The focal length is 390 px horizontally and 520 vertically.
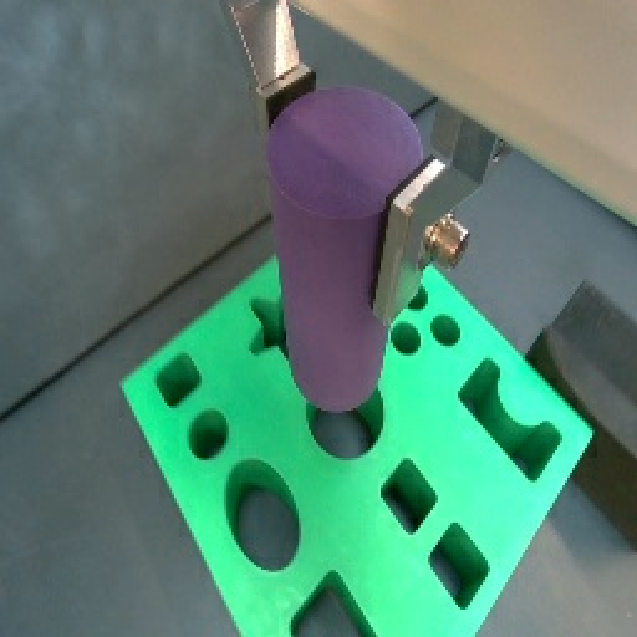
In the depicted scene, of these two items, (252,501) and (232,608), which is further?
(252,501)

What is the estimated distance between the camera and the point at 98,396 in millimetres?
322

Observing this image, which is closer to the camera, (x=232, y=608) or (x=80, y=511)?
(x=232, y=608)

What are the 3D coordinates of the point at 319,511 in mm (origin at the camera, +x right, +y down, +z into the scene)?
(5, 87, 236)

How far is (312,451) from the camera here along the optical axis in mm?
252

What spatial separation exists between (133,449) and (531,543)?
30.1cm

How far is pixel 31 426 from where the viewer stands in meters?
0.310

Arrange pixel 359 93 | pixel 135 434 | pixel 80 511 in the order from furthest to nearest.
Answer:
pixel 135 434 → pixel 80 511 → pixel 359 93

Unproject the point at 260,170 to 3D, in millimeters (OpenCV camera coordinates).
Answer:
(-52, -116, 400)

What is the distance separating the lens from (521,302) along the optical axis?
0.368 meters

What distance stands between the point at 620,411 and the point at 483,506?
166mm

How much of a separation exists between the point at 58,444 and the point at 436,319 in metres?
0.305

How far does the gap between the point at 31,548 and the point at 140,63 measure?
0.297 meters

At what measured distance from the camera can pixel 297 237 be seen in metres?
0.118

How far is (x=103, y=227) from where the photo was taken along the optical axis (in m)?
0.332

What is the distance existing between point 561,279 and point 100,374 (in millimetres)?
433

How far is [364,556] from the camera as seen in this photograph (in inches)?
8.89

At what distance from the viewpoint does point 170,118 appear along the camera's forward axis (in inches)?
13.77

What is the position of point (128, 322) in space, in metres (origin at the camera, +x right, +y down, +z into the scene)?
(-0.166, 0.001, 0.353)

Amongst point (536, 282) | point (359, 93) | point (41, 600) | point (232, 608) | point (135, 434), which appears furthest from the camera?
point (536, 282)

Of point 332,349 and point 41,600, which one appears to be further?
point 41,600

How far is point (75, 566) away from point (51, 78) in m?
0.275

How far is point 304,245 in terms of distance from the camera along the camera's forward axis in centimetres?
11.8
